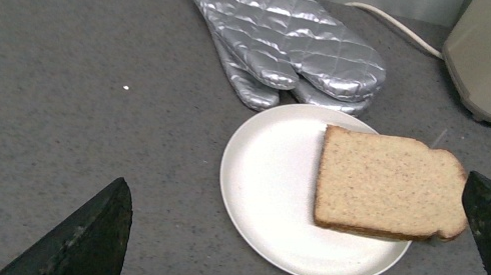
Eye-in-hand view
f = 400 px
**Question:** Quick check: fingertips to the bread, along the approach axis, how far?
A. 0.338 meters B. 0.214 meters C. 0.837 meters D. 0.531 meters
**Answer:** B

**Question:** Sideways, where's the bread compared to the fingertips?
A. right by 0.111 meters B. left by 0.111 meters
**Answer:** A

